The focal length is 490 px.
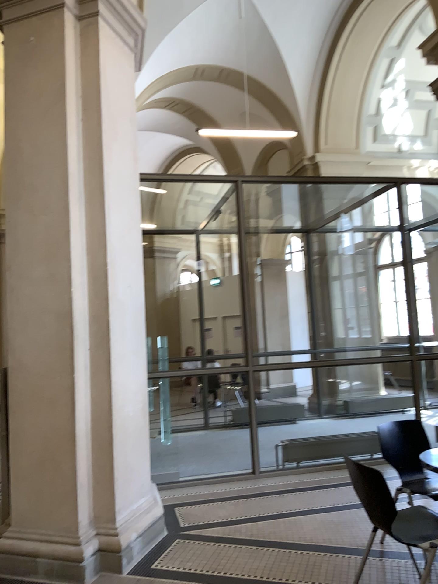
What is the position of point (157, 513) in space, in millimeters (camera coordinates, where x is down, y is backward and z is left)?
(1724, -3768, 483)

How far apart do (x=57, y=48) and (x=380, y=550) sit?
4218 mm

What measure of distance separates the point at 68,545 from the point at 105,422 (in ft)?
2.61

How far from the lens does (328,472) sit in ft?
16.2

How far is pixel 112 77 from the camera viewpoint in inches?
151

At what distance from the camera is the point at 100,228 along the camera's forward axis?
141 inches

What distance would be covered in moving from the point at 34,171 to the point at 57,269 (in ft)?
2.47

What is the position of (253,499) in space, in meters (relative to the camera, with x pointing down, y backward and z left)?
(1.85, -4.31, -0.29)

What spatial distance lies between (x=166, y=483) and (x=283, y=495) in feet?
3.80

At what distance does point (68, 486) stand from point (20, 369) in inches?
34.2

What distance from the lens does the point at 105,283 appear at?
3609 mm

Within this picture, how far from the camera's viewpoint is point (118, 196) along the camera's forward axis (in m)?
3.78

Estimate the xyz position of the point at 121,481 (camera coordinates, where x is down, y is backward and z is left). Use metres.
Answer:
(1.34, -3.42, 0.69)

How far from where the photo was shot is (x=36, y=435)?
3.34m

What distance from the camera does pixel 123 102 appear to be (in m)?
3.91

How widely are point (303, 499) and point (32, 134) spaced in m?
3.69

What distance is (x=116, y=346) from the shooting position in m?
3.61

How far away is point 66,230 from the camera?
11.1 feet
